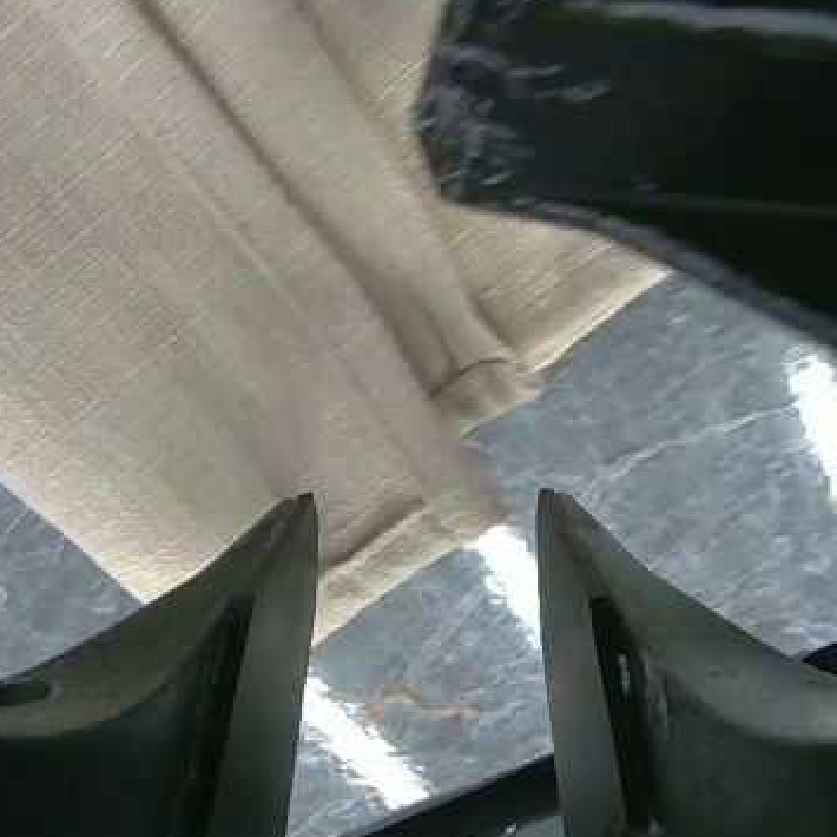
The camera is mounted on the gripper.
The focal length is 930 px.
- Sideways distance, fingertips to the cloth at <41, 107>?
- Left 5.4 cm
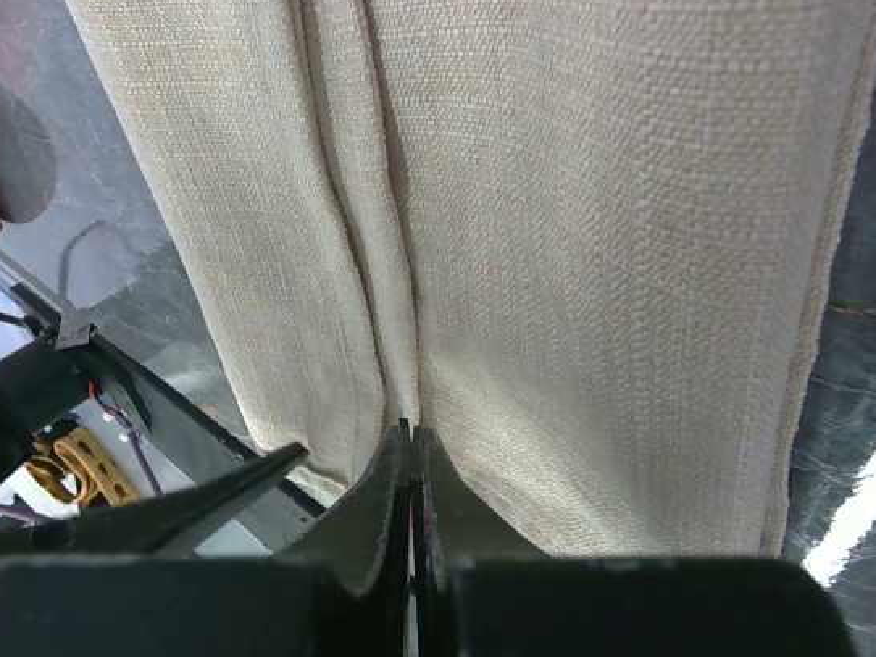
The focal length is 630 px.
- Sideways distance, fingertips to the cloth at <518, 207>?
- Right 1.8 cm
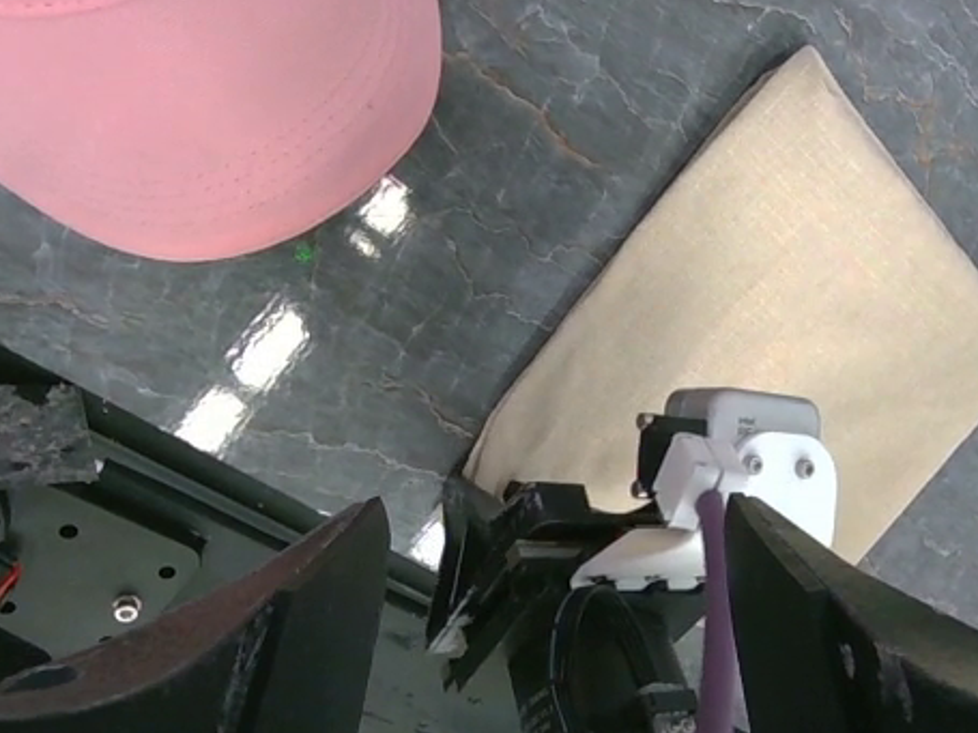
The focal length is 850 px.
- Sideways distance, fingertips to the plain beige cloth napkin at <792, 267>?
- Right 10.8 cm
